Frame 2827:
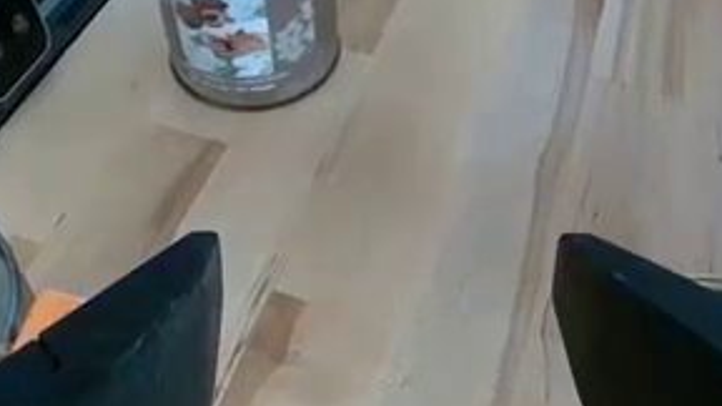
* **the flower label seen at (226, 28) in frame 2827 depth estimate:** 307 millimetres.
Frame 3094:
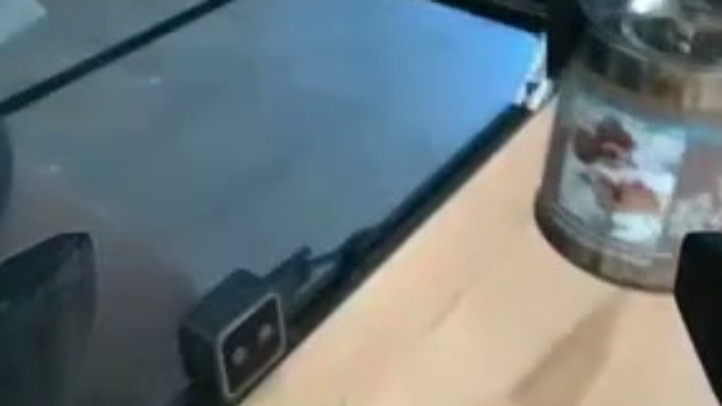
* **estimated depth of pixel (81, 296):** 101 millimetres.
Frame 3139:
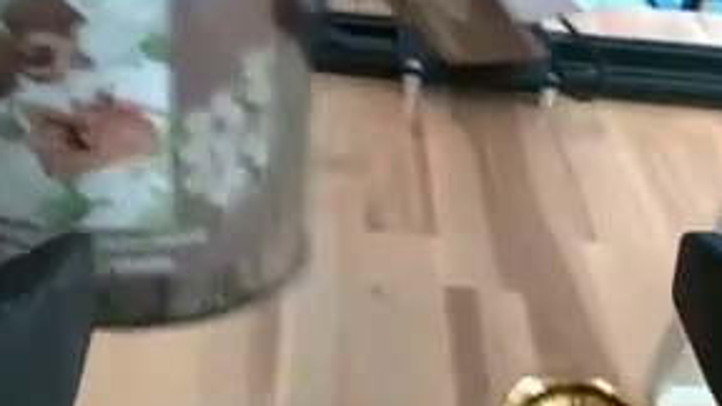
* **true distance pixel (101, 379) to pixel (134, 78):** 285 millimetres.
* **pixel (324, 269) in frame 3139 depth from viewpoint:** 462 millimetres.
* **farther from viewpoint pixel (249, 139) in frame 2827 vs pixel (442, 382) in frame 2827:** Pixel (249, 139) in frame 2827.
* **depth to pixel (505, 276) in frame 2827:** 298 millimetres.
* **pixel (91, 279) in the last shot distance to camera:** 106 millimetres.
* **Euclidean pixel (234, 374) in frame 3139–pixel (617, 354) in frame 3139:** 199 millimetres.
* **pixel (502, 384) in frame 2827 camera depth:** 273 millimetres.
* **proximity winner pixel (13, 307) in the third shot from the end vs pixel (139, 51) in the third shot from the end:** Pixel (13, 307) in the third shot from the end.
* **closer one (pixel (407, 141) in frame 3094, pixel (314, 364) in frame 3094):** Pixel (314, 364) in frame 3094.
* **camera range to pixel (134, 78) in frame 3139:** 137 millimetres.
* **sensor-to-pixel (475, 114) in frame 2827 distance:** 344 millimetres.
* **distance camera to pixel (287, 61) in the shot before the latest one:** 2257 millimetres.
